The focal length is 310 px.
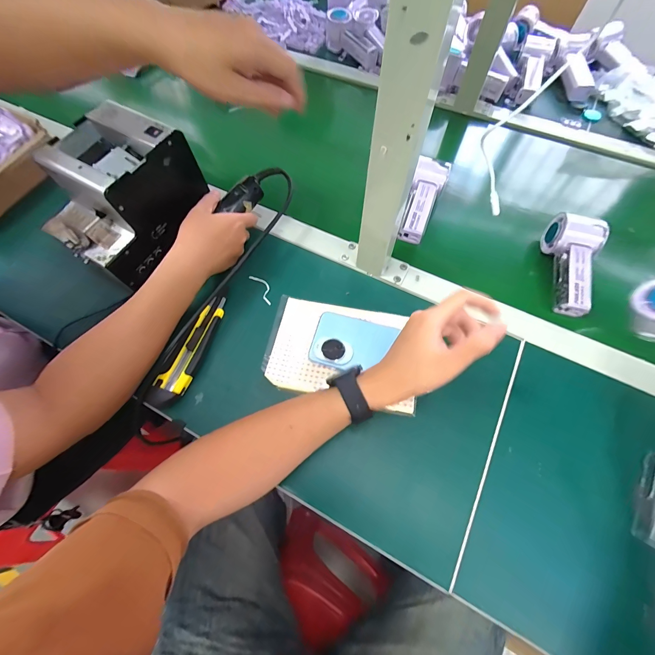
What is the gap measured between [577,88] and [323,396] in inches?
30.87

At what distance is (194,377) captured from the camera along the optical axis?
15.18 inches

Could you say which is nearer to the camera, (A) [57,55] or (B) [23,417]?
(B) [23,417]

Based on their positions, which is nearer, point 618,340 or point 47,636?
point 47,636

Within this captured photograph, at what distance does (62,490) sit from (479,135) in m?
1.083

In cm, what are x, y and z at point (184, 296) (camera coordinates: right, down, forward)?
(-18.0, -3.9, 38.8)

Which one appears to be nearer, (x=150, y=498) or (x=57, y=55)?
(x=150, y=498)

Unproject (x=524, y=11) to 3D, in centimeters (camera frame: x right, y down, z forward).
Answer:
(44.0, -70.5, 68.4)

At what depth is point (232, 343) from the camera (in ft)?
1.362

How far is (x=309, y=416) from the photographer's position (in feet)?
1.008

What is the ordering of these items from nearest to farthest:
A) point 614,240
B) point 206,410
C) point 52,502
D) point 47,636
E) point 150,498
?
1. point 47,636
2. point 150,498
3. point 206,410
4. point 52,502
5. point 614,240

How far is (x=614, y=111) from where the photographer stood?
604 millimetres

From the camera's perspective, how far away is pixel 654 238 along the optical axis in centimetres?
101.9

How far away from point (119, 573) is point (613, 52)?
112.5cm

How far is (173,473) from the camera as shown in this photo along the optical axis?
0.285m

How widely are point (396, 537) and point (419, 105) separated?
46.3cm

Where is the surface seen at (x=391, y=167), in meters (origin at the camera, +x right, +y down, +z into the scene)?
(0.062, -0.155, 0.297)

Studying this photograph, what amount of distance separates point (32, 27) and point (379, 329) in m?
0.555

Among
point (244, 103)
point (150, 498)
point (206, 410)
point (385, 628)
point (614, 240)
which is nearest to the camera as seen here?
point (150, 498)

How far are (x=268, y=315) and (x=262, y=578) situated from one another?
0.389 meters

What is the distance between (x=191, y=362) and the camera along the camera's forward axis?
385 mm

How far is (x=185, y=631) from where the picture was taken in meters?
0.400

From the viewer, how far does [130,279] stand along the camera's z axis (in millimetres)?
415
